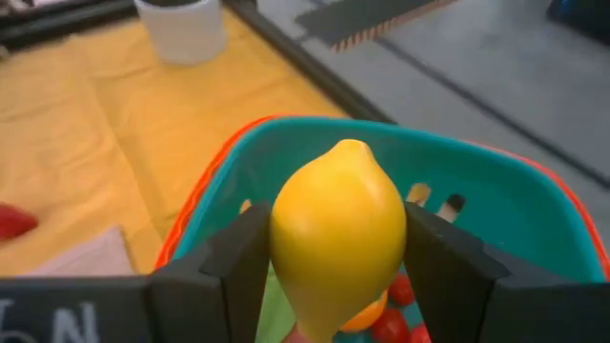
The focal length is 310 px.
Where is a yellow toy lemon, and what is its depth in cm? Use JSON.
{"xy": [338, 244], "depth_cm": 8.3}
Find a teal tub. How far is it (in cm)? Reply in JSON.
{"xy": [496, 205], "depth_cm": 21.7}
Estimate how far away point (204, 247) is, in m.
0.073
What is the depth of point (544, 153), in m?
1.460
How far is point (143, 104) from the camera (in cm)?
36.5
